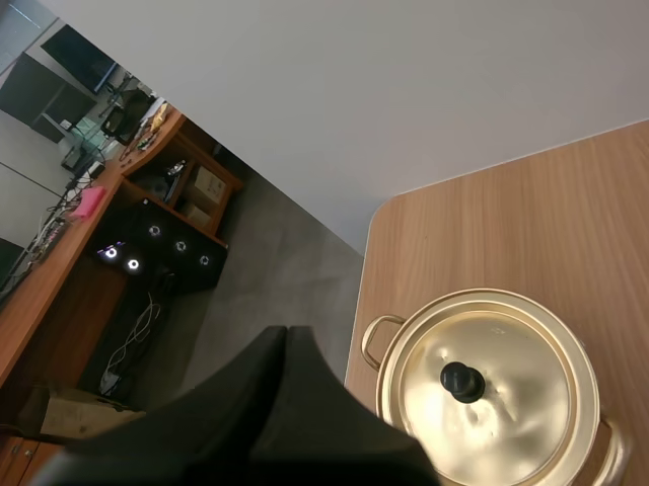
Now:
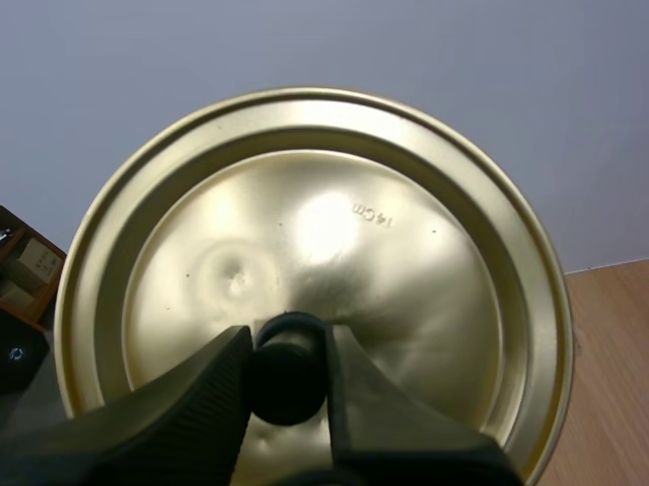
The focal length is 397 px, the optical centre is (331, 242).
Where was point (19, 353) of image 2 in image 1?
[206, 260]
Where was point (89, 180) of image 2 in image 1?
[196, 38]
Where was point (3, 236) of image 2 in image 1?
[181, 166]
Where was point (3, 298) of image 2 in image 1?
[189, 217]
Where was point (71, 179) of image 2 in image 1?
[182, 40]
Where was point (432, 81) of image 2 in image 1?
out of view
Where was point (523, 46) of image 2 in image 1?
out of view
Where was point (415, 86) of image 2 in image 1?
out of view
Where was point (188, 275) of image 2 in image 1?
out of view
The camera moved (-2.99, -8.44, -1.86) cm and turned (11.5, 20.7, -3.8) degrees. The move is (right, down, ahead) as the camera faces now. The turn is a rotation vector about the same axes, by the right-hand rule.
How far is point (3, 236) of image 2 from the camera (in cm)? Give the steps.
In image 1: (181, 166)
Lens distortion: small
Corrected for the turn = (181, 166) rotated by (-11.5, -20.7, 3.8) degrees = (-8, 222)
Shift in y = 222 − 236 = -14 px
Pixels from centre = 222 − 242 = -20 px
Depth = (focal length × move down − pixels from centre × move ahead) ÷ shift = (397 × (-8.44) − (-20) × (-1.86)) ÷ (-14) = (-3350.68 − 37.2) ÷ (-14) = -3387.88 ÷ (-14) = 242.0 cm
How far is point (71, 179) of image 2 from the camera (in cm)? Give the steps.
In image 1: (182, 40)
Lens distortion: small
Corrected for the turn = (182, 40) rotated by (-11.5, -20.7, 3.8) degrees = (22, 85)
Shift in y = 85 − 179 = -94 px
Pixels from centre = 85 − 242 = -157 px
Depth = (focal length × move down − pixels from centre × move ahead) ÷ shift = (397 × (-8.44) − (-157) × (-1.86)) ÷ (-94) = (-3350.68 − 292.02) ÷ (-94) = -3642.7 ÷ (-94) = 38.8 cm
